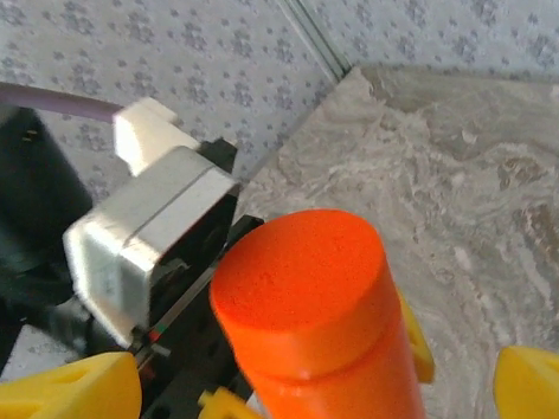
[INFO] pixel <197, 51> vs pixel <241, 305> nearer camera: pixel <241, 305>
[INFO] depth at the bottle @ <316, 316>: 11.0cm
[INFO] pixel <81, 131> z-depth: 72.5cm
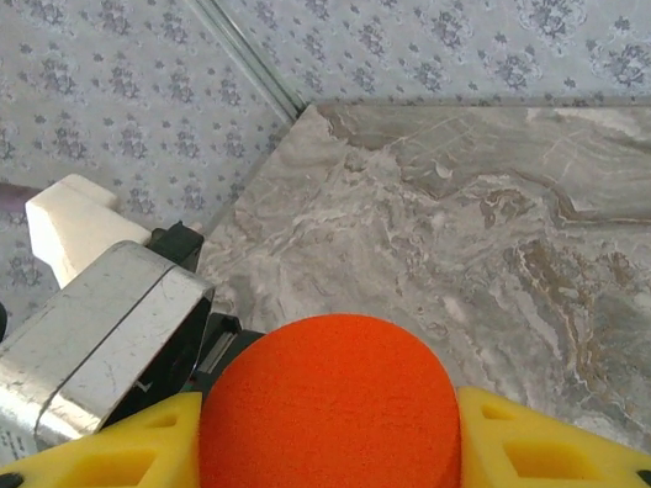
[INFO] the orange bottle @ <333, 424> vs the table @ <518, 226> nearer camera: the orange bottle
[INFO] depth at pixel <369, 332>: 9.2cm
[INFO] pixel <496, 58> z-depth: 53.2cm
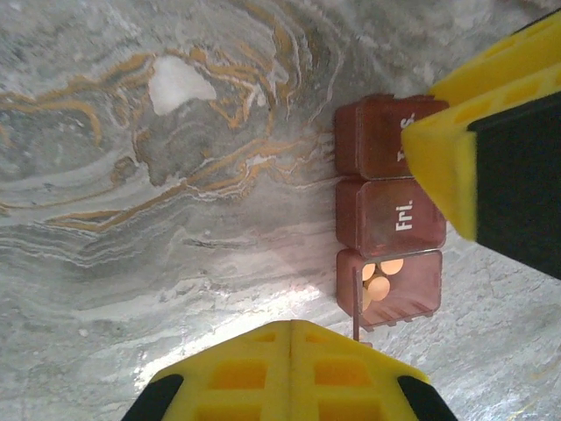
[INFO] the reddish-brown container strip @ <389, 216> vs pixel <404, 373> nearer camera: pixel <404, 373>
[INFO] depth at pixel <506, 310>: 18.5cm
[INFO] pixel <55, 358> z-depth: 11.4cm
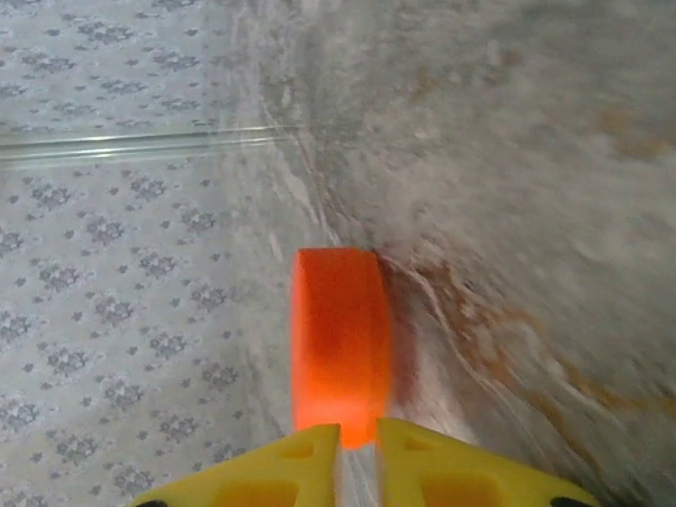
[INFO] the orange cap @ <340, 341> vs pixel <16, 294> nearer camera: the orange cap @ <340, 341>
[INFO] depth at pixel <196, 392>: 73.5cm
[INFO] pixel <119, 374> z-depth: 71.4cm
